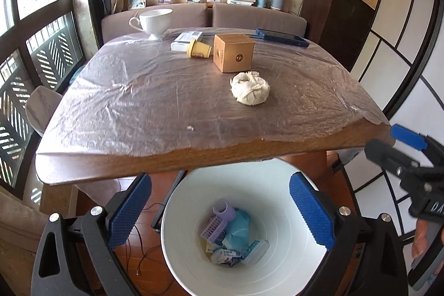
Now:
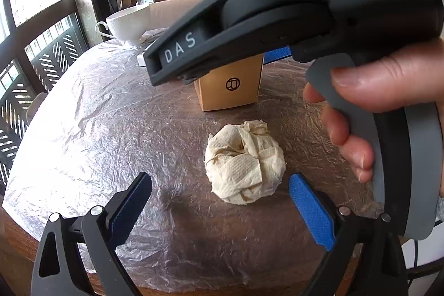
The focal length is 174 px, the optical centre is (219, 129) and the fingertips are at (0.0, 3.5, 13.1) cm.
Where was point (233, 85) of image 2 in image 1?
[239, 58]
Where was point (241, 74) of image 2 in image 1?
[243, 53]
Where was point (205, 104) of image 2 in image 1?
[224, 68]
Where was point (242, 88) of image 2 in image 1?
[243, 61]
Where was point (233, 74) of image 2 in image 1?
[239, 52]
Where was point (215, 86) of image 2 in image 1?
[230, 58]
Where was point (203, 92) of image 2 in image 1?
[224, 61]
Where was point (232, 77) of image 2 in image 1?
[239, 54]
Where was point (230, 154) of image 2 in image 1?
[244, 81]
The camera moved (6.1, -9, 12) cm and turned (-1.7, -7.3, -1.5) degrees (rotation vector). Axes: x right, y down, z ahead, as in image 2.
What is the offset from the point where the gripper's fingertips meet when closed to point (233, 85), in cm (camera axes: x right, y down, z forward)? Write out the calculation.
In image 1: (239, 58)
Lens distortion: too large to triangulate
Depth ≈ 14.6 cm
Right of the camera = (x - centre x) * depth / focal length = (233 - 219) * 14.6 / 174 = 1.2 cm
Down from the camera = (y - centre y) * depth / focal length = (85 - 129) * 14.6 / 174 = -3.7 cm
Offset = (right, down, depth) - fingertips = (1.2, -3.7, 14.6) - (0.0, 3.5, 13.1) = (1.2, -7.2, 1.5) cm
Between the fingers? no
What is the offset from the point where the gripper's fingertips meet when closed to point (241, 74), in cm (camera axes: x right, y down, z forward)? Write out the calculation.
In image 1: (243, 53)
Lens distortion: too large to triangulate
Depth ≈ 14.0 cm
Right of the camera = (x - centre x) * depth / focal length = (241 - 219) * 14.0 / 174 = 1.8 cm
Down from the camera = (y - centre y) * depth / focal length = (74 - 129) * 14.0 / 174 = -4.4 cm
Offset = (right, down, depth) - fingertips = (1.8, -4.4, 14.0) - (0.0, 3.5, 13.1) = (1.8, -7.9, 0.9) cm
Between the fingers? no
